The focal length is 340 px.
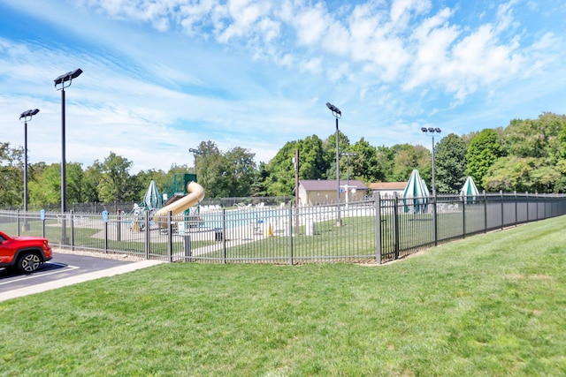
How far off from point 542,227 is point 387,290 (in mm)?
11418

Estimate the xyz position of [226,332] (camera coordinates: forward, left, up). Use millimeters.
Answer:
(4824, 786, -2017)

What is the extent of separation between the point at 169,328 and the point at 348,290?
128 inches

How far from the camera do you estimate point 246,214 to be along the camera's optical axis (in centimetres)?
1091

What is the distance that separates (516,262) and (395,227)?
3.00m

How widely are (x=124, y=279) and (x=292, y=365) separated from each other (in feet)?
20.6

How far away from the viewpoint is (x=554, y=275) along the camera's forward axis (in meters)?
5.98

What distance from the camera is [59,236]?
54.2ft

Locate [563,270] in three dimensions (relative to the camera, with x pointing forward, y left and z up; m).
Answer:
(6.16, -5.01, -1.47)

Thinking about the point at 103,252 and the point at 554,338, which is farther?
the point at 103,252

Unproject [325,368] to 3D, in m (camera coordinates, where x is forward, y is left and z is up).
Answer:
(3.69, -0.45, -1.93)

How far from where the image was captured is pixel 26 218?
17578 mm

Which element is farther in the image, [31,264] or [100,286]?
[31,264]

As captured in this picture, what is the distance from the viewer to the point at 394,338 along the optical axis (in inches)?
168

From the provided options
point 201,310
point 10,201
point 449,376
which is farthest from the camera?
point 10,201

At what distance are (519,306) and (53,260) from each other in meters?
13.9

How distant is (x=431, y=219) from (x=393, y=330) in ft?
25.0

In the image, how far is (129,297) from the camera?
6.85 metres

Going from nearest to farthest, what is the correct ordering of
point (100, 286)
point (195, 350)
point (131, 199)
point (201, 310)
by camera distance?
1. point (195, 350)
2. point (201, 310)
3. point (100, 286)
4. point (131, 199)

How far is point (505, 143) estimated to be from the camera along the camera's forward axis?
61750 mm

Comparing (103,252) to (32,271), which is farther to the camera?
(103,252)

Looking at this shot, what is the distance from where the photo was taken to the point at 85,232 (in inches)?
617

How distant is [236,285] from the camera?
24.3 feet
